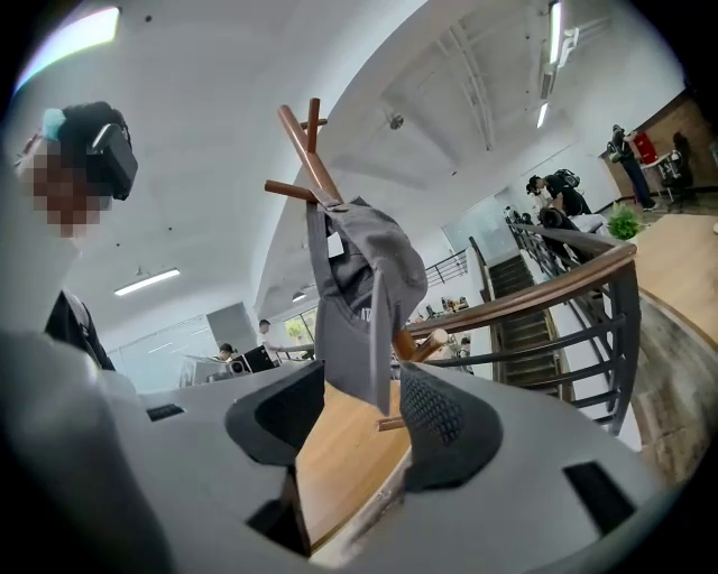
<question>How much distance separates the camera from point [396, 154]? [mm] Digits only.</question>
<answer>2251</answer>
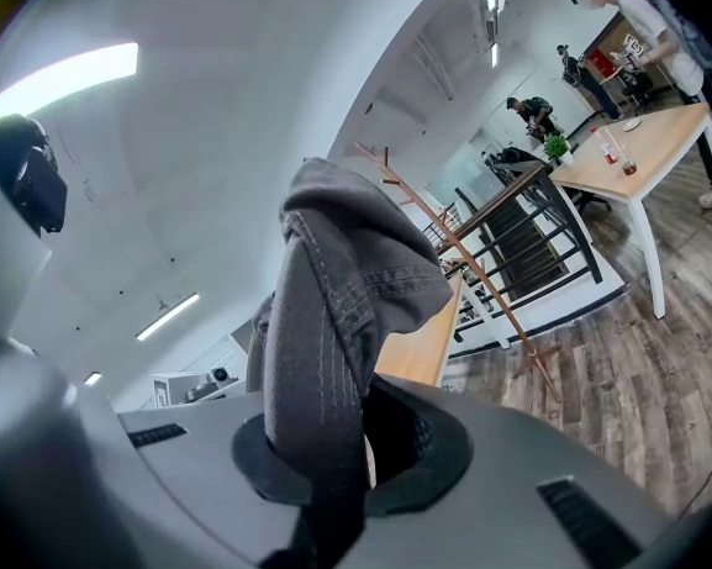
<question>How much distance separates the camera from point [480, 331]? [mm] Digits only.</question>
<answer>1391</answer>
